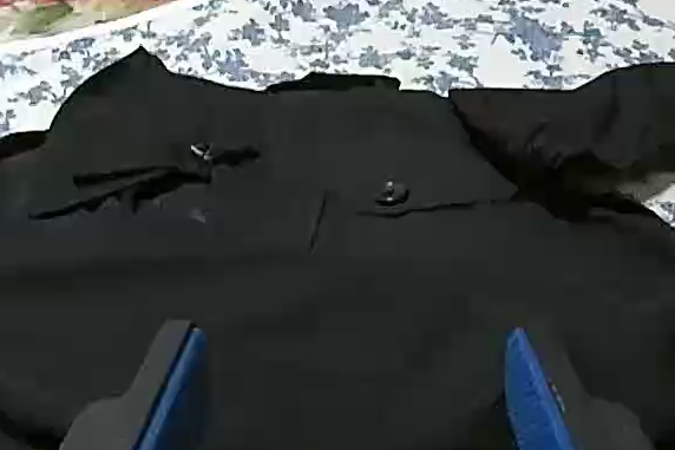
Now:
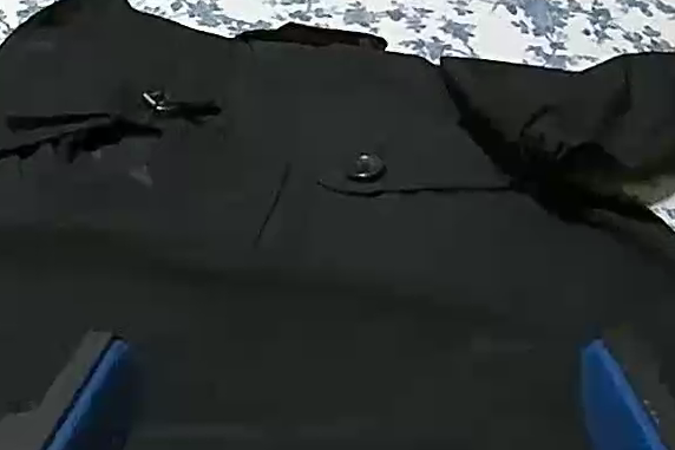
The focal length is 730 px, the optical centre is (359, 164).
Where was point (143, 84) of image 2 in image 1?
[189, 138]
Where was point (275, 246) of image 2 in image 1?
[320, 264]
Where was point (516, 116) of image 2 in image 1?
[518, 135]
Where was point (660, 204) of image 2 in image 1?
[653, 199]
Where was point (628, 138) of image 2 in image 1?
[618, 144]
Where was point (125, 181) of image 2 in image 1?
[185, 222]
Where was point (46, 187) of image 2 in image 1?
[117, 232]
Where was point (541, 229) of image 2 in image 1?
[547, 230]
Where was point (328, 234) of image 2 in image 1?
[364, 251]
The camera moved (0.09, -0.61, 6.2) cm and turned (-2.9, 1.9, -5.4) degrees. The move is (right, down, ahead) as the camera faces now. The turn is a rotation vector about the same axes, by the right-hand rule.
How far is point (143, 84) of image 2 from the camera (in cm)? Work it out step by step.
In image 1: (189, 138)
Lens distortion: too large to triangulate
Depth by eye ≈ 43.6 cm
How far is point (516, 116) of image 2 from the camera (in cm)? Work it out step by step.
In image 1: (518, 135)
Lens distortion: small
Corrected for the turn = (518, 135) rotated by (2.9, -1.9, 5.4) degrees = (497, 112)
Shift in x = 497 - 516 = -19 px
Pixels from centre = 497 - 359 = 138 px
Depth = (focal length * move right - pixels from centre * move ahead) / shift = (730 * 0.09 - 138 * 6.2) / (-19) = (65.7 - 855.6) / (-19) = -789.9 / (-19) = 41.6 cm
